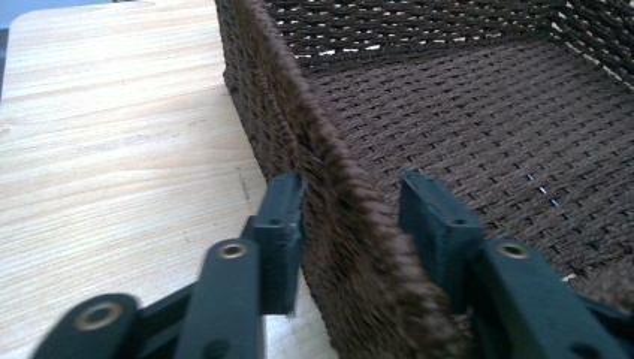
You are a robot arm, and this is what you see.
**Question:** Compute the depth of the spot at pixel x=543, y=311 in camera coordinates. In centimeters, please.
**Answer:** The estimated depth of the spot at pixel x=543, y=311 from the camera is 5.3 cm.

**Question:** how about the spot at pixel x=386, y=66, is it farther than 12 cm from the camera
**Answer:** yes

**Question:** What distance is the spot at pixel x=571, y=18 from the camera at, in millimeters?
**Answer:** The spot at pixel x=571, y=18 has a depth from the camera of 344 mm.

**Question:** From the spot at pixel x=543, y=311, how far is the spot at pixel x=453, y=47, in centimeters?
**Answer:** A straight line from the spot at pixel x=543, y=311 to the spot at pixel x=453, y=47 would be 33.7 cm long.

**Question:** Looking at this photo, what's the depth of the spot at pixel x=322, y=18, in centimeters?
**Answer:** The spot at pixel x=322, y=18 is at a depth of 26.7 cm.

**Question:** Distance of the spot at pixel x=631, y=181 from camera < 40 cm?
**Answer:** yes

